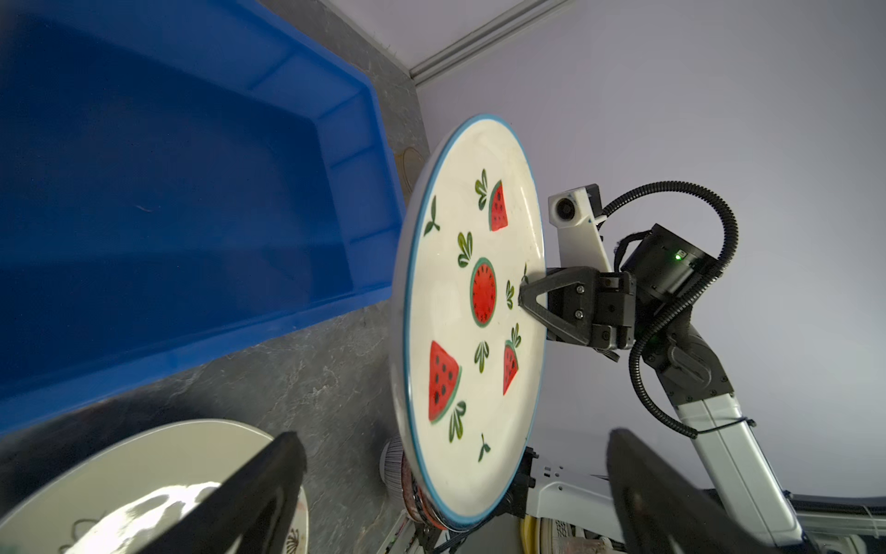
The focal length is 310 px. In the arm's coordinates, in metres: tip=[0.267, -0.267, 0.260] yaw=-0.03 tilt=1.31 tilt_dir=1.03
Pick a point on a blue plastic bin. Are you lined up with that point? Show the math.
Blue plastic bin: pixel (201, 197)
Spot straight below the gripper: (119, 465)
Offset right in the image ~ -0.018 m (measured parallel to the ground, though from here the point appears right of the landing spot)
Offset up in the image ~ 0.188 m
Image right, in the arm's axes = (cos(yaw), sin(yaw)) = (cos(-0.03), sin(-0.03)) = (1.000, -0.030)
Image up, in the arm's axes = (-sin(yaw), cos(yaw)) = (0.030, 1.000)
Move = offset right * image right + offset up * image up = -0.018 * (1.000, -0.030) + 0.188 * (0.030, 1.000) = (-0.012, 0.189) m
Goal = tip + move = (0.267, -0.267) + (-0.012, 0.189) = (0.255, -0.078) m
Length of the move = sqrt((-0.012)**2 + 0.189**2) = 0.189 m
Lined up (within 0.02 m)? 0.189 >= 0.02, so no
